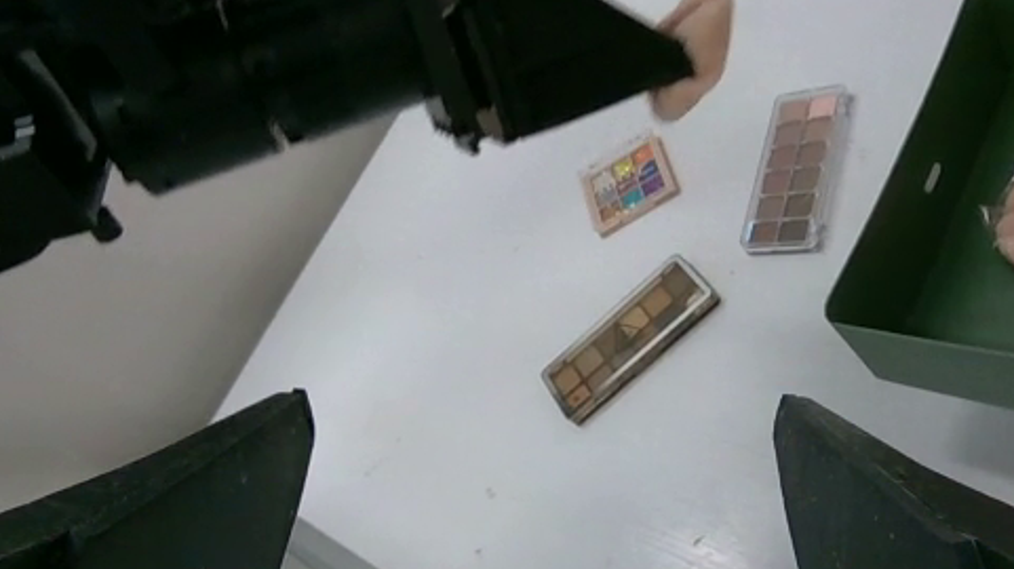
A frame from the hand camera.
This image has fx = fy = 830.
The span of the eyeshadow palette @ (675, 298) along its longest direction is 0.129 meters.
To fit around the square multicolour palette @ (633, 182), the fingers should spread 0.071 meters.
Measured from the camera, the farther of the square multicolour palette @ (633, 182) and the eyeshadow palette @ (675, 298) is the square multicolour palette.
The direct distance between the eyeshadow palette @ (675, 298) and the square multicolour palette @ (633, 182) works out to 0.126 meters.
